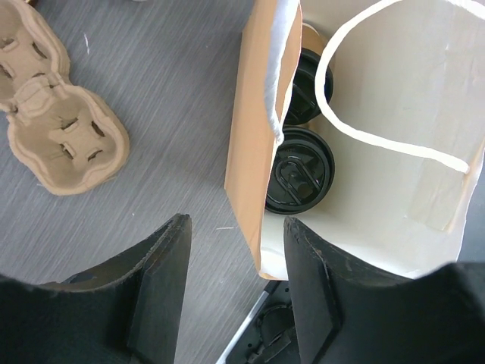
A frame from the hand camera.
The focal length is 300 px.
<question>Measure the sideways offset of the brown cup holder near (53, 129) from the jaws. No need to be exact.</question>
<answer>Left 216 millimeters</answer>
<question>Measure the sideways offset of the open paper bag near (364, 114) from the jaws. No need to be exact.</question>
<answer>Right 119 millimeters</answer>
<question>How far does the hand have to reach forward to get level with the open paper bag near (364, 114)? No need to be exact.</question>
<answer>Approx. 146 millimeters</answer>
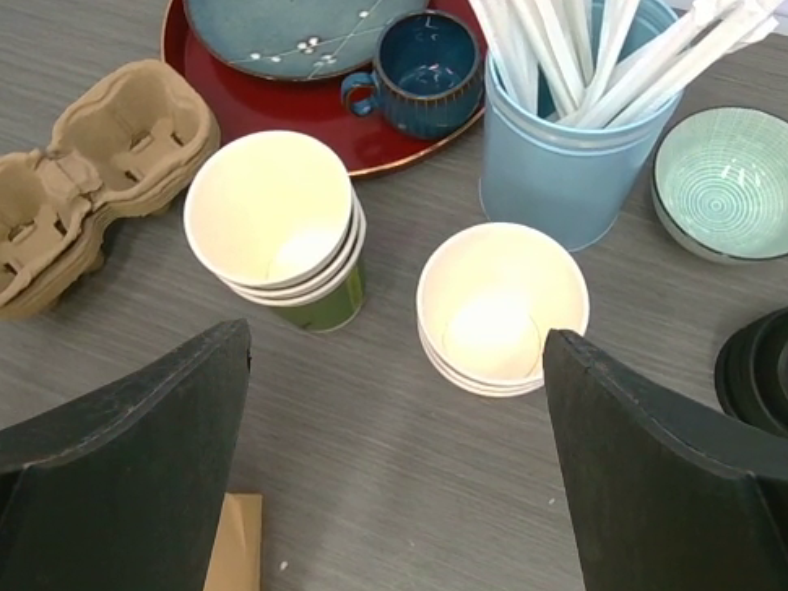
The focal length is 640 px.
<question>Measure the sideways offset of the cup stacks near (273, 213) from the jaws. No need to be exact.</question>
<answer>Left 66 millimeters</answer>
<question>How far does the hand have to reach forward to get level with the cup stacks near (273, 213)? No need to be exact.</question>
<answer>Approx. 150 millimeters</answer>
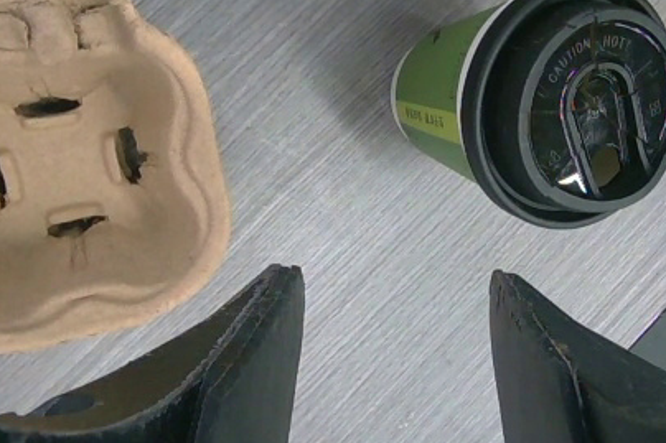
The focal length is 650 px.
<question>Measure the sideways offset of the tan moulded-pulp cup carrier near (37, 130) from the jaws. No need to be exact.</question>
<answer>Left 132 millimeters</answer>
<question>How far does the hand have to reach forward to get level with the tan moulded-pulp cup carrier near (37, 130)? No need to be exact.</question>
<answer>Approx. 89 millimeters</answer>
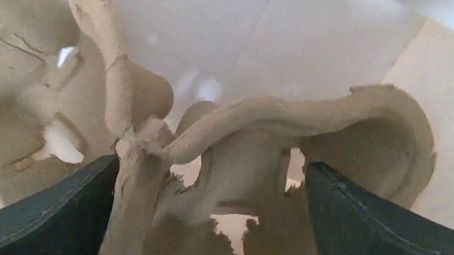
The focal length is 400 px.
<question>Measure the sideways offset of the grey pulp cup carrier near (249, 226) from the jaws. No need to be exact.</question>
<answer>Right 14 millimeters</answer>
